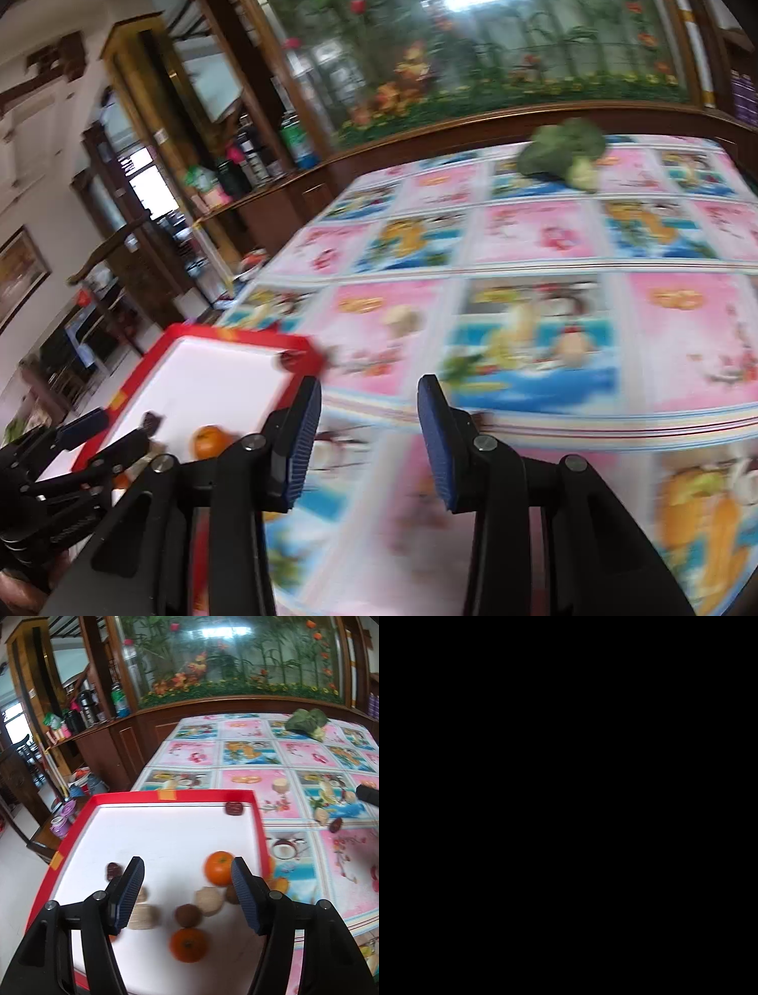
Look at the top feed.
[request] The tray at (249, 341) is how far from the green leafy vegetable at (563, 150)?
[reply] 42.4 cm.
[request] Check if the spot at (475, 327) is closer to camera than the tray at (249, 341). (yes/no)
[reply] Yes.
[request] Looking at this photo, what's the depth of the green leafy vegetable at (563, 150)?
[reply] 30.2 cm.
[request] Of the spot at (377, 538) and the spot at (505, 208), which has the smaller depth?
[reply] The spot at (377, 538).
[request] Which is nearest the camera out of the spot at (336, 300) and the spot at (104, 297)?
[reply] The spot at (336, 300).
